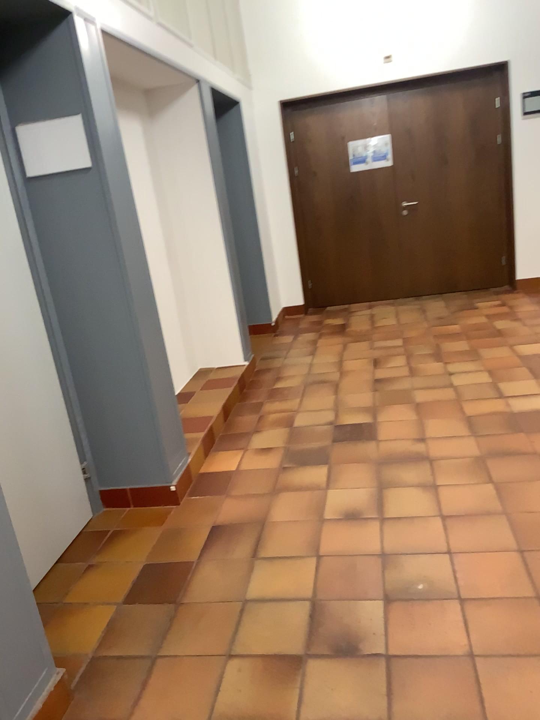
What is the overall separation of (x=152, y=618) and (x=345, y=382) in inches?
94.2

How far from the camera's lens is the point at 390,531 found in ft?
7.87

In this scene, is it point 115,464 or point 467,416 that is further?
point 467,416

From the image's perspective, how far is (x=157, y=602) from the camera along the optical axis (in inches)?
86.1

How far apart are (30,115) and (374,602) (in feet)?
7.59

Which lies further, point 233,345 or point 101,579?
point 233,345

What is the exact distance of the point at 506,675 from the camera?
167 centimetres

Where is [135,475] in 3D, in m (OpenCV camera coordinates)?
(-0.65, 0.60, 2.91)

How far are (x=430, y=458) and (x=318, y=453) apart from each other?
59 cm

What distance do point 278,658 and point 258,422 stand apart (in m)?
1.94

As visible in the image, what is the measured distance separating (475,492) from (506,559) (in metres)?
0.46

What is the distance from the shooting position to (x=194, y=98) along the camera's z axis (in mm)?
4094

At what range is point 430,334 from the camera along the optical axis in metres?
4.93

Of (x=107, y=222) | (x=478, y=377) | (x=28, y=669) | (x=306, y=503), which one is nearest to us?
(x=28, y=669)

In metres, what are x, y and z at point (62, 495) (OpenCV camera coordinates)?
(-0.92, 0.63, 2.64)

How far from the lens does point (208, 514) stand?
9.04ft

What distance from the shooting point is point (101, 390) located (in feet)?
9.13

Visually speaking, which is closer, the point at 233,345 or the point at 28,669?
the point at 28,669

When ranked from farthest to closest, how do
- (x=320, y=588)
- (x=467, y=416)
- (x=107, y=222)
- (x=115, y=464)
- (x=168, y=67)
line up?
(x=168, y=67)
(x=467, y=416)
(x=115, y=464)
(x=107, y=222)
(x=320, y=588)

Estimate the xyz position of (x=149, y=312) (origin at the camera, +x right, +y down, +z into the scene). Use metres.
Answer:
(-0.56, -0.19, 2.77)

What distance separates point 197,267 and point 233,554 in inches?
101

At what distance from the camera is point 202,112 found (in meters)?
4.14

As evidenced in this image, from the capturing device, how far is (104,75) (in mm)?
2562
